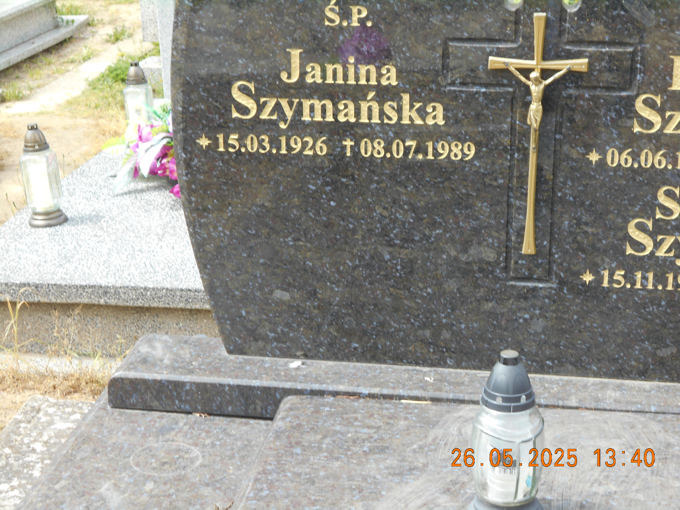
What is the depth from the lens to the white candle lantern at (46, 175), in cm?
420.0
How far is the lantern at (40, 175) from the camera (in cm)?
420.0
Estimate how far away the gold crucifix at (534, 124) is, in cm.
239.5
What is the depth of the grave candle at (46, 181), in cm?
420.0
